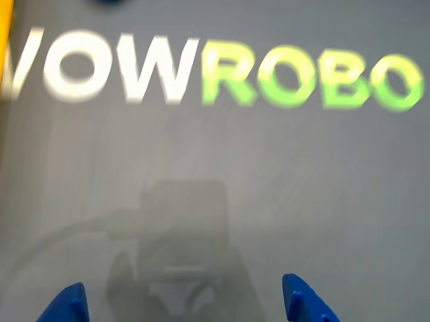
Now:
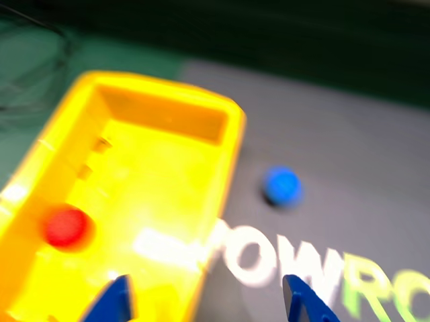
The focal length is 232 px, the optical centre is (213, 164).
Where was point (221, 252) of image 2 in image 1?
[33, 66]
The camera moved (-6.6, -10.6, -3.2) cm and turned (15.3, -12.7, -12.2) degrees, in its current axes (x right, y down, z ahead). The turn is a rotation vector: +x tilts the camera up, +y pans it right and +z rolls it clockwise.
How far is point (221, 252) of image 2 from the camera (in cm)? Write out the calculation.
Match in image 1: (33, 66)
Lens distortion: small
Corrected for the turn = (33, 66) rotated by (-15.3, 12.7, 12.2) degrees = (128, 116)
Disparity in y = 116 − 252 = -136 px
Pixels from centre = 116 − 164 = -48 px
Depth = (focal length × move down − pixels from centre × move ahead) / disparity = (232 × (-10.6) − (-48) × (-3.2)) / (-136) = (-2459.2 − 153.6) / (-136) = -2612.8 / (-136) = 19.2 cm
